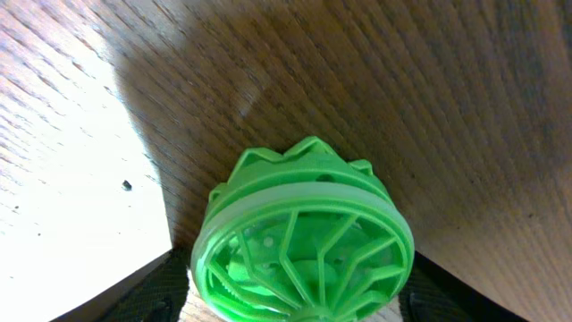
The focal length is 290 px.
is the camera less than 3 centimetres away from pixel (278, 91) no
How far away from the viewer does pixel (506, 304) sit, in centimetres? It's 12.6 centimetres away.
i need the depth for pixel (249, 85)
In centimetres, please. I'd estimate 6.6 centimetres.
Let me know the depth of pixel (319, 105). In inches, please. Roughly 2.7 inches.
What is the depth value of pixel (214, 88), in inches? The depth is 2.6 inches.
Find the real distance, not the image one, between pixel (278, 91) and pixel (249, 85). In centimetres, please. roughly 0.7 centimetres
